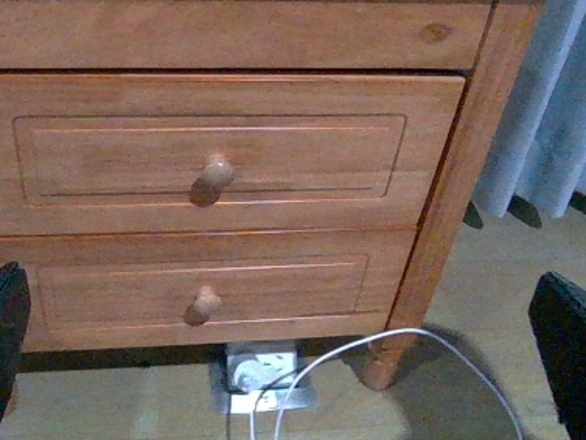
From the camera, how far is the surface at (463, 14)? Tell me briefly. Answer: It's 42 centimetres away.
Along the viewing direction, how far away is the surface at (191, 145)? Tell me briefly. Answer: The camera is 44 centimetres from the surface at (191, 145).
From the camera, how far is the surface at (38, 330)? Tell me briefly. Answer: That's 53 centimetres.
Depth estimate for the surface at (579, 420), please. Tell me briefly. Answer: Approximately 10 centimetres.
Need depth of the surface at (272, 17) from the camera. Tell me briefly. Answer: Roughly 39 centimetres from the viewpoint.
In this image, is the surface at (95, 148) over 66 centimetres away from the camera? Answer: no
